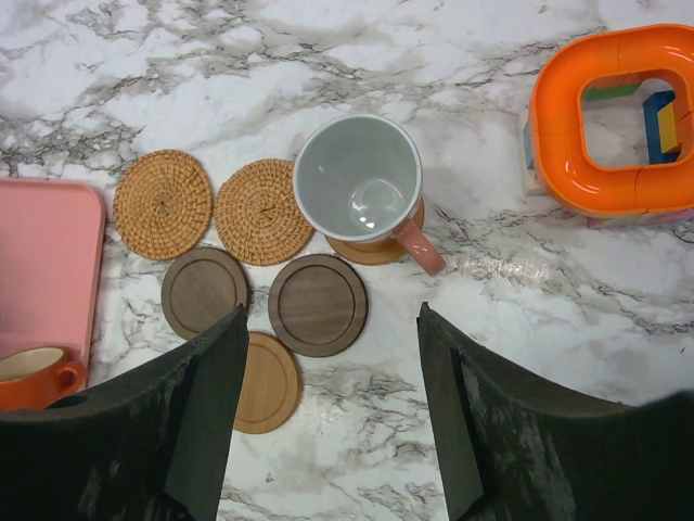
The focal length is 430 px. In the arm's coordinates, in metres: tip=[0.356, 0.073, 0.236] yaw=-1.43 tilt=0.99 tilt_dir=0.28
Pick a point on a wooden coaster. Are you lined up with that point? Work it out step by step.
Wooden coaster: pixel (319, 303)
Spot straight below the gripper: (396, 313)
Error right in the picture: about -0.066 m
Error up in the picture: about 0.009 m
Picture right, in the arm's axes = (cos(yaw), sin(yaw)) = (cos(-1.43), sin(-1.43)) = (0.140, -0.990)
Picture up, in the arm's axes = (-sin(yaw), cos(yaw)) = (0.990, 0.140)
Move = error right * picture right + error up * picture up = -0.066 * (0.140, -0.990) + 0.009 * (0.990, 0.140) = (0.000, 0.067) m
Target = tip + move = (0.356, 0.073) + (0.000, 0.067) = (0.356, 0.140) m
Length of the move = sqrt(0.000^2 + 0.067^2) = 0.067 m
Lined up (within 0.02 m)? 0.067 >= 0.02, so no
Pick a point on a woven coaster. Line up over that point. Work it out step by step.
Woven coaster: pixel (264, 228)
Spot straight below the gripper: (396, 313)
Error right in the picture: about -0.117 m
Error up in the picture: about 0.077 m
Picture right, in the arm's axes = (cos(yaw), sin(yaw)) = (cos(-1.43), sin(-1.43)) = (0.140, -0.990)
Picture up, in the arm's axes = (-sin(yaw), cos(yaw)) = (0.990, 0.140)
Move = error right * picture right + error up * picture up = -0.117 * (0.140, -0.990) + 0.077 * (0.990, 0.140) = (0.060, 0.127) m
Target = tip + move = (0.356, 0.073) + (0.060, 0.127) = (0.416, 0.200) m
Length of the move = sqrt(0.060^2 + 0.127^2) = 0.140 m
Lined up before moving (within 0.02 m)? 0.140 >= 0.02, so no
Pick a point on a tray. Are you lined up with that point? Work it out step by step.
Tray: pixel (51, 219)
Spot straight below the gripper: (396, 313)
Error right in the picture: about -0.354 m
Error up in the picture: about 0.099 m
Picture right, in the arm's axes = (cos(yaw), sin(yaw)) = (cos(-1.43), sin(-1.43)) = (0.140, -0.990)
Picture up, in the arm's axes = (-sin(yaw), cos(yaw)) = (0.990, 0.140)
Move = error right * picture right + error up * picture up = -0.354 * (0.140, -0.990) + 0.099 * (0.990, 0.140) = (0.048, 0.364) m
Target = tip + move = (0.356, 0.073) + (0.048, 0.364) = (0.404, 0.437) m
Length of the move = sqrt(0.048^2 + 0.364^2) = 0.367 m
Lined up (within 0.02 m)? 0.367 >= 0.02, so no
